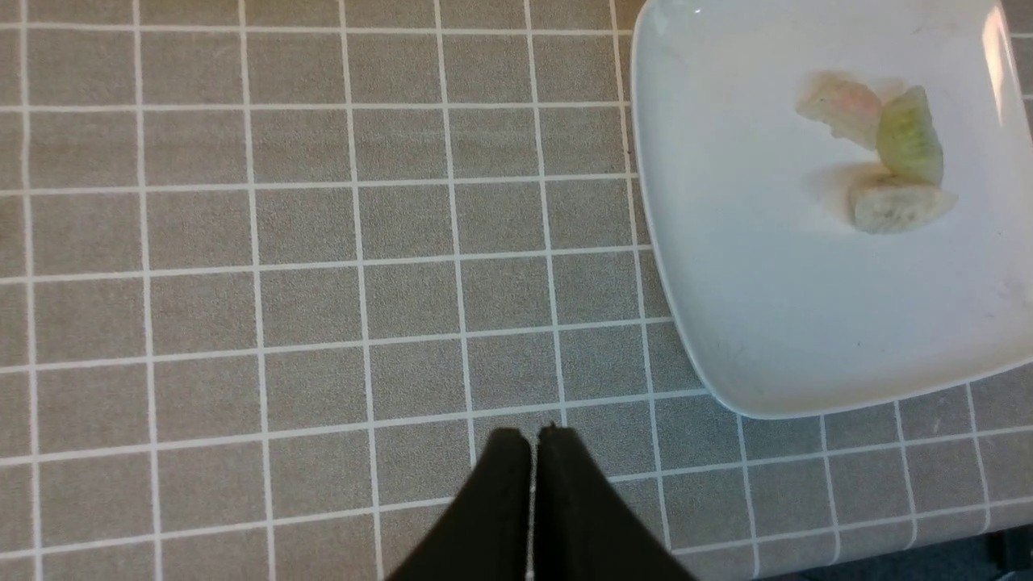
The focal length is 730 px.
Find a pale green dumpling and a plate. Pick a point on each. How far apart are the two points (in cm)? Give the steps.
Pale green dumpling: pixel (909, 146), depth ≈ 40.1 cm
Plate: pixel (837, 319), depth ≈ 40.1 cm
Difference in the image plane ≈ 10.3 cm
Depth difference = 40.1 - 40.1 = 0.0 cm
Distance = √(difference in the image plane² + depth difference²) = √(10.3² + 0.0²) = 10.3 cm
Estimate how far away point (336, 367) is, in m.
0.346
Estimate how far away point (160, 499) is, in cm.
32.3
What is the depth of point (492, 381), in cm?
36.2
